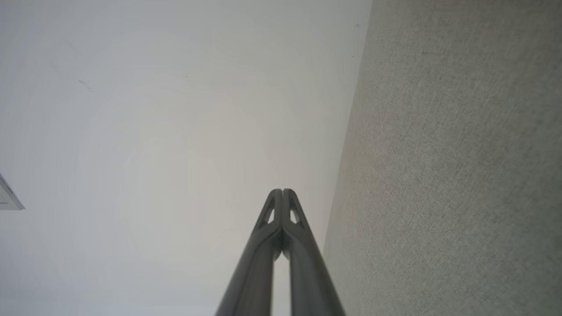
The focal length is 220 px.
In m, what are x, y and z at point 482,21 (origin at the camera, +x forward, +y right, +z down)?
(0.131, 0.128, -0.086)

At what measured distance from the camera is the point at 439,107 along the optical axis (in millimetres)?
167

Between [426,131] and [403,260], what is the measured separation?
12.4cm

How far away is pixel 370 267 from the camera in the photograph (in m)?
0.274

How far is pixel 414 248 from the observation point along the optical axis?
0.192 meters

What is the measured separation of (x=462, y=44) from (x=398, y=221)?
160 millimetres

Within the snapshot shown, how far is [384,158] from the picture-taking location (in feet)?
0.798

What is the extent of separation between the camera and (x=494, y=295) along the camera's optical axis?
123 mm

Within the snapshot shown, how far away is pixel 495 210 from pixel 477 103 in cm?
6.7

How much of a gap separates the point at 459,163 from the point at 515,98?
51 millimetres

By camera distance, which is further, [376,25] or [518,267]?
[376,25]

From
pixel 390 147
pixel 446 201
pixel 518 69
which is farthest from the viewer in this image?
pixel 390 147

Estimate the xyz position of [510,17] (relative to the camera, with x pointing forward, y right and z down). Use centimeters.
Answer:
(11.3, 12.8, -7.7)

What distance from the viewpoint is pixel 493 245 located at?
0.125 metres

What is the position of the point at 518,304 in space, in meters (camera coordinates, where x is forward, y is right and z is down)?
(0.109, 0.129, 0.080)

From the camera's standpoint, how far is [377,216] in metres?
0.258

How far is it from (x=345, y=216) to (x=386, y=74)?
23.9cm

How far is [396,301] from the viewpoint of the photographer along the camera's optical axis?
21.9cm

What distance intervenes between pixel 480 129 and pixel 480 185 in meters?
0.035

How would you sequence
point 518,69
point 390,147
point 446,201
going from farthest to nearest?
point 390,147
point 446,201
point 518,69

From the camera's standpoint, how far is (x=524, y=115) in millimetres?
108

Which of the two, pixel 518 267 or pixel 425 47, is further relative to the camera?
pixel 425 47

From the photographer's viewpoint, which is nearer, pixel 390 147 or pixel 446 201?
pixel 446 201
